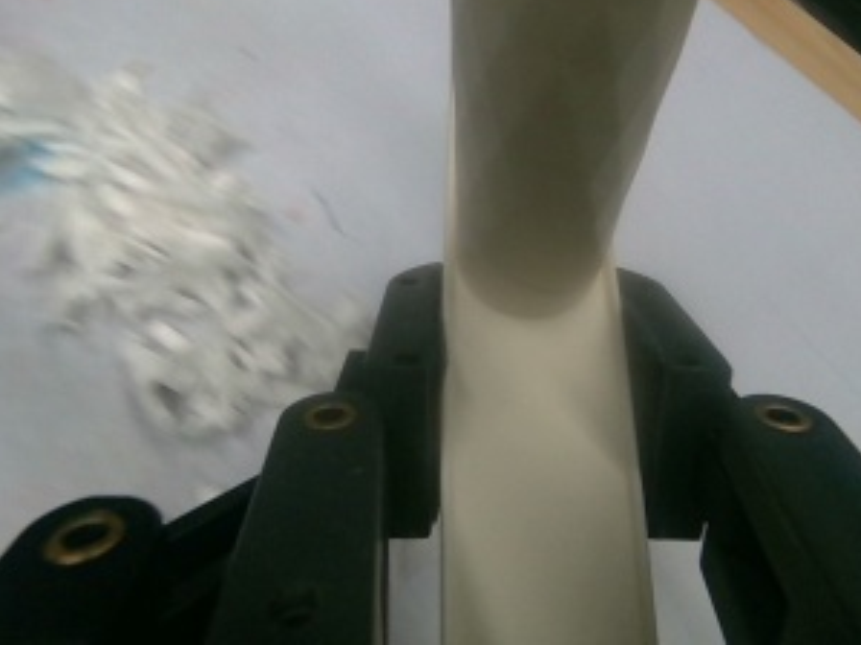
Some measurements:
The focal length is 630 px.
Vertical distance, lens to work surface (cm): 20.4
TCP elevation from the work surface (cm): 10.7
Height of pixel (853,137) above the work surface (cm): 0.0
